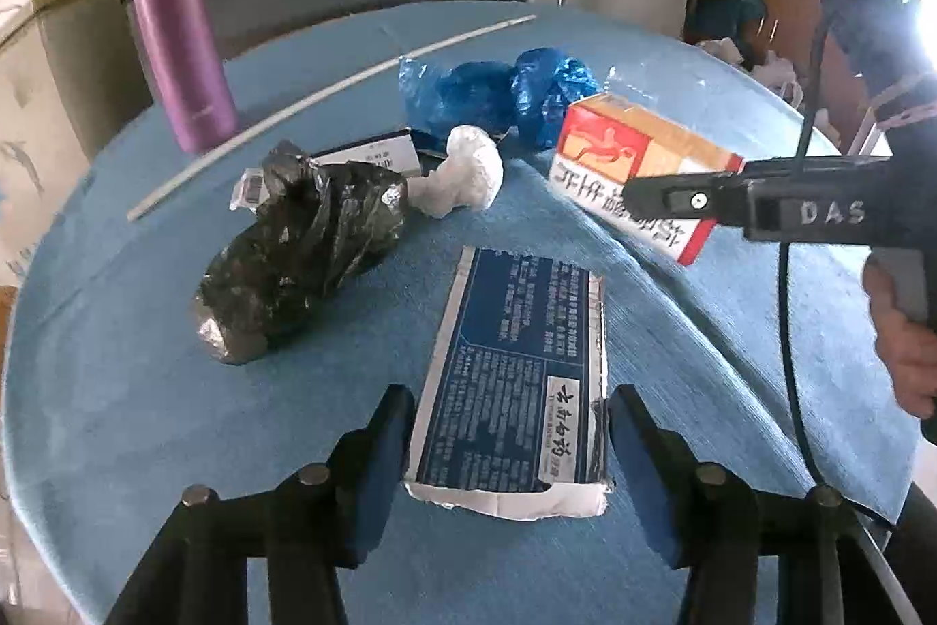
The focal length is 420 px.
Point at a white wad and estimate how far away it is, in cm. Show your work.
Location: (465, 176)
Edge pixels: (423, 213), (495, 144)
Apparent span = √((495 − 423)² + (213 − 144)²) = 100 px
True span ≈ 5.4 cm
Depth = focal length × true span ÷ apparent span = 420 × 5.4 ÷ 100 = 22.7 cm
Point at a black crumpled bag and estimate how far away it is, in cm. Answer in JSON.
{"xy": [298, 255], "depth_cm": 14.5}
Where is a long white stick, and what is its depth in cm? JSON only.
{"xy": [317, 97], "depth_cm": 32.6}
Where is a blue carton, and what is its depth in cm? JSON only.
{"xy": [519, 371], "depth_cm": 12.5}
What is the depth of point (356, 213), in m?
0.165
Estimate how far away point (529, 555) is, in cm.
12.3
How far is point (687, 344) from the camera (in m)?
0.182
